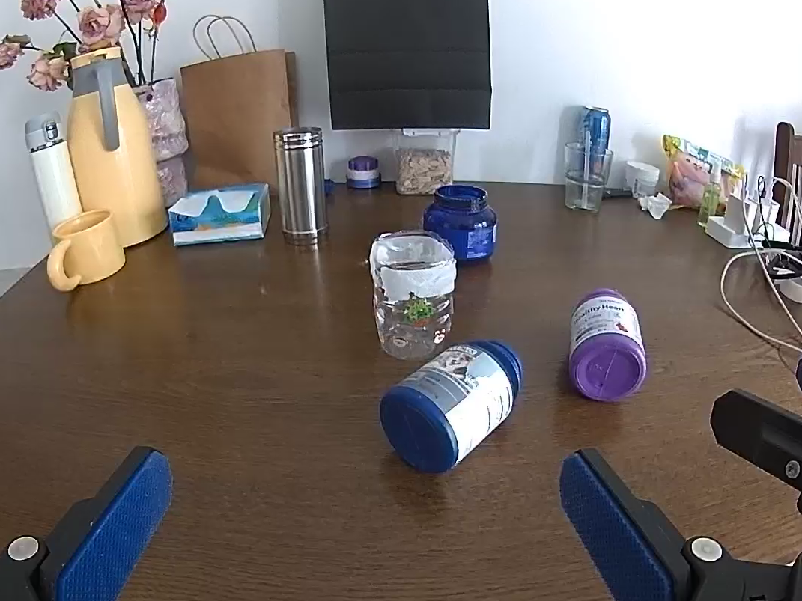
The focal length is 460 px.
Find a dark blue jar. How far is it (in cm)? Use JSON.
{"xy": [460, 213], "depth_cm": 49.9}
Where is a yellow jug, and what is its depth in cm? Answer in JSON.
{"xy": [106, 119], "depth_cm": 50.3}
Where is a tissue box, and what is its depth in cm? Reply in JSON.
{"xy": [227, 213], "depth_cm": 58.7}
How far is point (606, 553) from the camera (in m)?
0.077
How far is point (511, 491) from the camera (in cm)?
27.0
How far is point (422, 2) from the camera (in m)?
0.562
